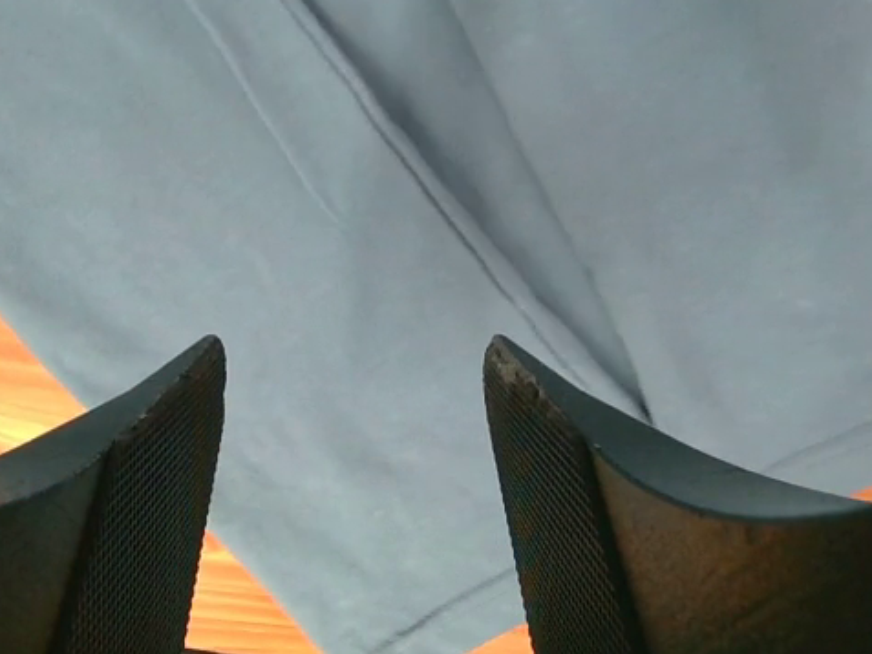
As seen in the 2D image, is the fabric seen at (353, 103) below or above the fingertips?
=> above
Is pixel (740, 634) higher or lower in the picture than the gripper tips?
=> lower
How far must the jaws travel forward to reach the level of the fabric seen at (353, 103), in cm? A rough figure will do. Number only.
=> 8
